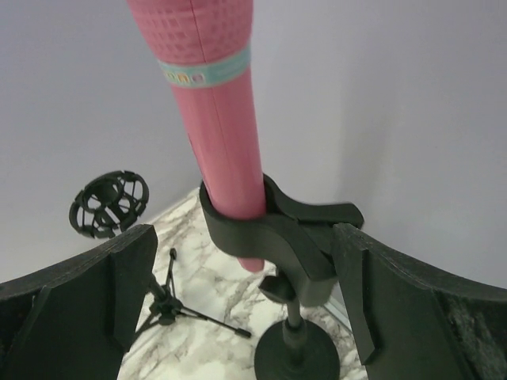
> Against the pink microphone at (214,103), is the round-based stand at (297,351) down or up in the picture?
down
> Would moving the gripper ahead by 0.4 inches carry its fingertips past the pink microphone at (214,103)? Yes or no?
No
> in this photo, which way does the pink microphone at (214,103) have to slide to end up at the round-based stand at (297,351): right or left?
right
